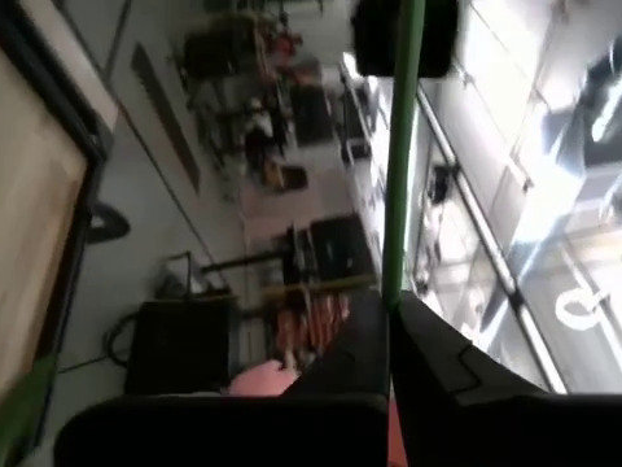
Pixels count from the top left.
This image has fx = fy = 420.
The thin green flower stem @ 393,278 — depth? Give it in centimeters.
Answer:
10.2 cm
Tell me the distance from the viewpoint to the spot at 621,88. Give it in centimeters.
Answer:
193.5 cm
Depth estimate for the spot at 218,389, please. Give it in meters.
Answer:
2.127 m
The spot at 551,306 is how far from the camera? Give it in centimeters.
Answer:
319.3 cm
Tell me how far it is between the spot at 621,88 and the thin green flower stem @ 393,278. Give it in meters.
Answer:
2.486 m
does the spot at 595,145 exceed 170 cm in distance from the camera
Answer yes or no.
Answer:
Yes
